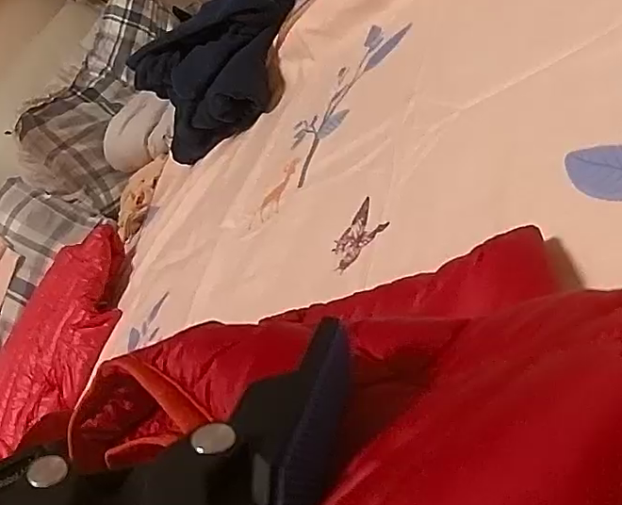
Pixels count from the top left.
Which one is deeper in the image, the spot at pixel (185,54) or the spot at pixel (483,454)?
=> The spot at pixel (185,54) is the farther one.
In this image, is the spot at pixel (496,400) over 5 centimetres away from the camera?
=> yep
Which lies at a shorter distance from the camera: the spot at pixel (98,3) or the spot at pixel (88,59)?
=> The spot at pixel (88,59), I think.
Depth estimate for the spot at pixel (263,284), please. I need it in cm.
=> It's roughly 47.5 centimetres from the lens.
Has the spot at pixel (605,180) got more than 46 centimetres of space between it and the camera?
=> nope
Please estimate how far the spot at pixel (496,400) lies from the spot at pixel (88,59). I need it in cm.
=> Roughly 143.5 centimetres in a straight line.
